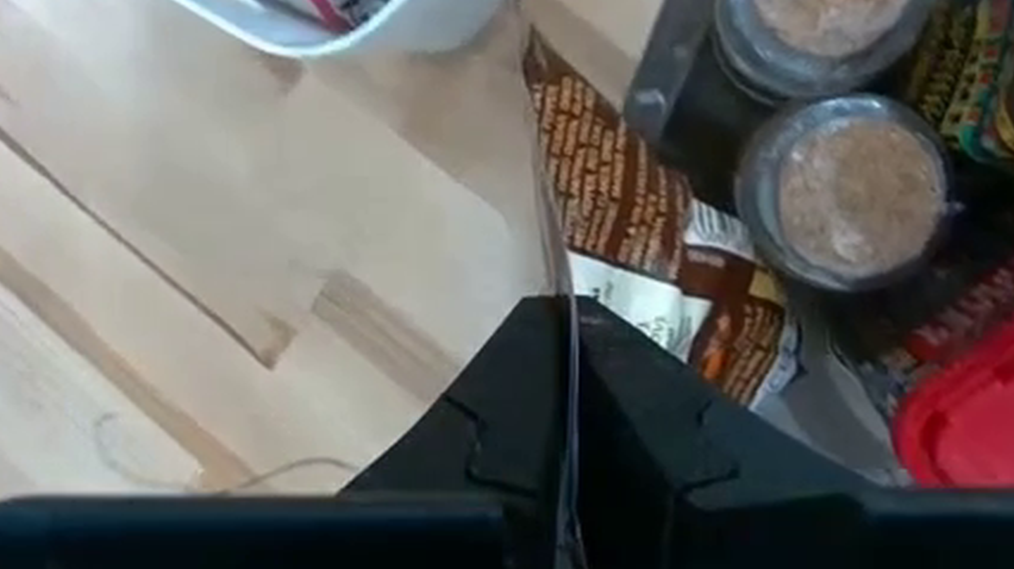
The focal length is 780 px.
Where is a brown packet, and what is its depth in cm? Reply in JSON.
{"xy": [662, 258], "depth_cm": 13.6}
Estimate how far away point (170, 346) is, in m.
0.263
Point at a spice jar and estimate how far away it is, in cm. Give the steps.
Pixel: (843, 179)
Edge pixels: (828, 102), (859, 290)
Size in pixels = sqrt((859 - 828)^2 + (290 - 102)^2) = 191 px
Real size: about 3.6 cm
Depth = focal length * real size / size in pixels = 780 * 3.6 / 191 = 14.7 cm
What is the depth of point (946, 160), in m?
0.142
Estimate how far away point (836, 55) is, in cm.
14.5
